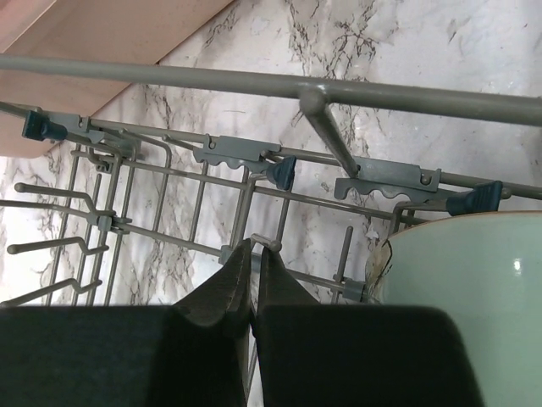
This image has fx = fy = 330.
the surface at (103, 342) to the surface at (370, 128) dist	22 cm
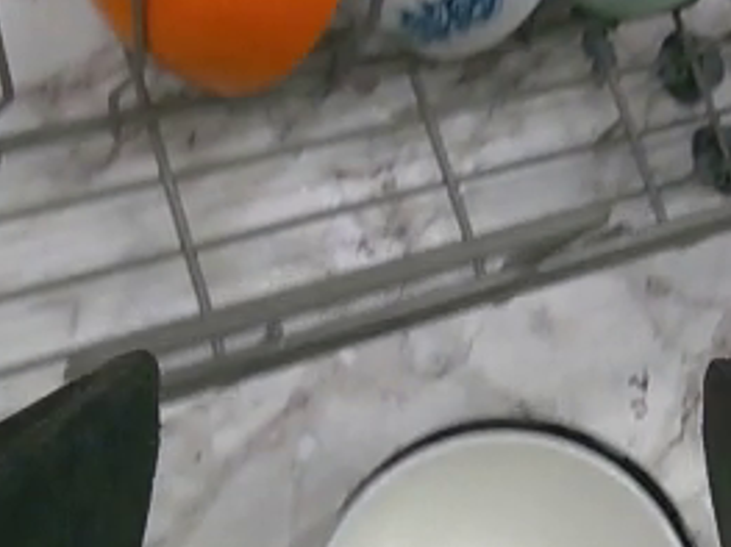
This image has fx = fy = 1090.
the surface at (23, 528) to the surface at (140, 498) dist	4 cm
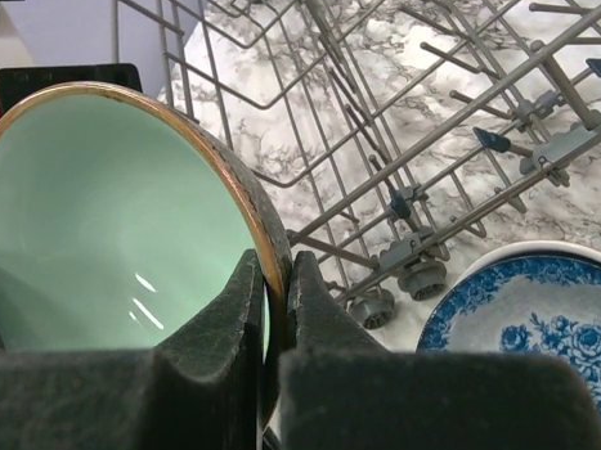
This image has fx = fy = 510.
the surface at (306, 63) to the surface at (350, 7) dist	8 cm
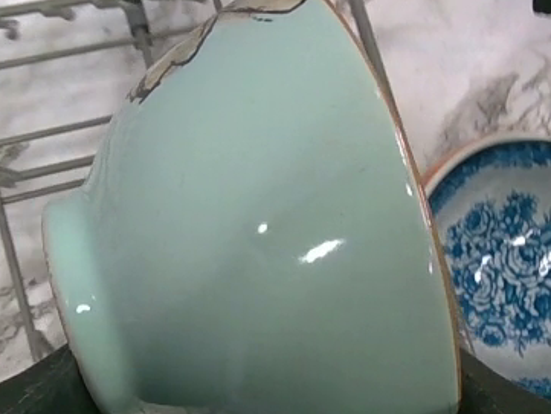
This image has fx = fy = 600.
the surface at (486, 356) to the surface at (74, 52) dist	28 cm
